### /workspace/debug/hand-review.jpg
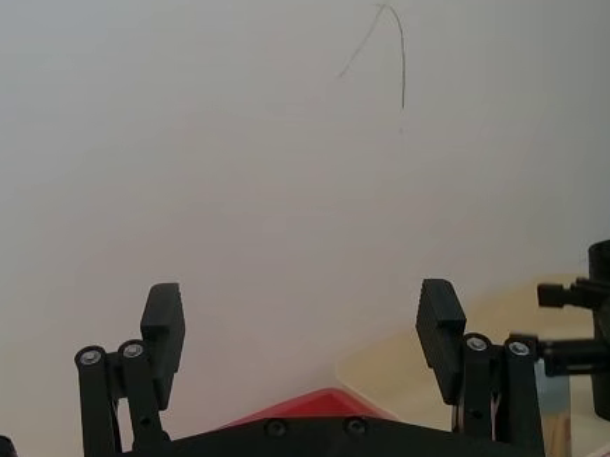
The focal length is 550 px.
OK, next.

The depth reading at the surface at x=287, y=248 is 53.3cm.
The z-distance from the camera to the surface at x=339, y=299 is 57.2cm.
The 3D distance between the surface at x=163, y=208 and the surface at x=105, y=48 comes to 13.5cm.
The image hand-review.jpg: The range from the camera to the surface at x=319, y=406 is 51.6cm.
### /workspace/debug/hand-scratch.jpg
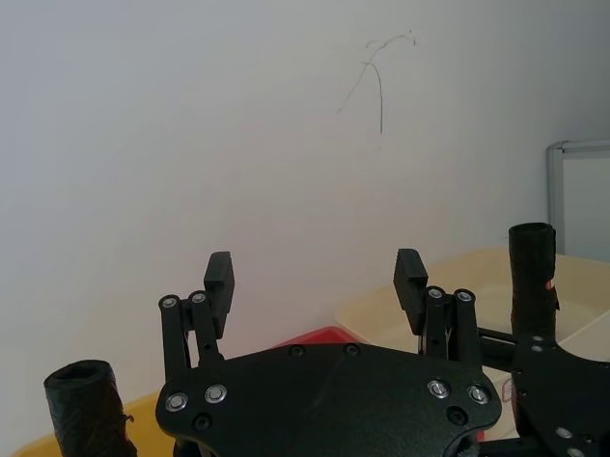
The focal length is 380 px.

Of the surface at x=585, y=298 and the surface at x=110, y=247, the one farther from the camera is the surface at x=585, y=298.
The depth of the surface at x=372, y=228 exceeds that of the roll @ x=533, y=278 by 16.6cm.
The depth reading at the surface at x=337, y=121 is 53.6cm.
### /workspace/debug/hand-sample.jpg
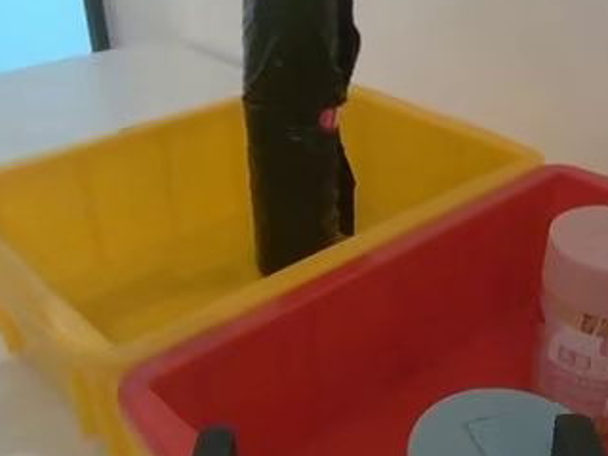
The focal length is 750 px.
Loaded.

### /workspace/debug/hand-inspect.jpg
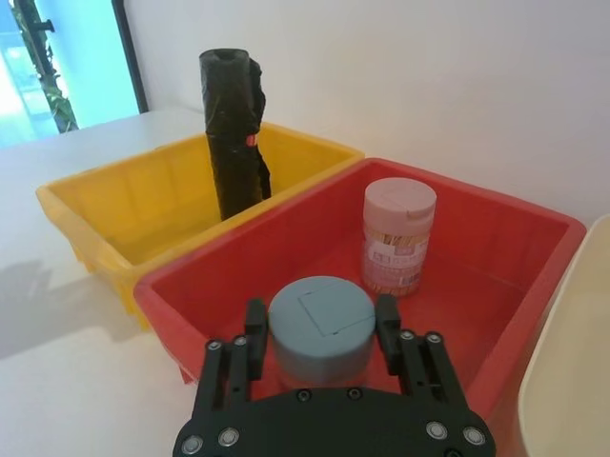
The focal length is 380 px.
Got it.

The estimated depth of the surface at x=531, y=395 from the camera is 21.7cm.
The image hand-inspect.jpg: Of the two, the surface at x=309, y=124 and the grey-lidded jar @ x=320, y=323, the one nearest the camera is the grey-lidded jar @ x=320, y=323.
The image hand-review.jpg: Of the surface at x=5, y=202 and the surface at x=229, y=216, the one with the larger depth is the surface at x=229, y=216.
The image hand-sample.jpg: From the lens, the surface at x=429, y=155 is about 40.6cm away.
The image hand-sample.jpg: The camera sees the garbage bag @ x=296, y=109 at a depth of 34.2cm.
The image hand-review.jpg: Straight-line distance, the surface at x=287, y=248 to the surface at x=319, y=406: 15.4cm.
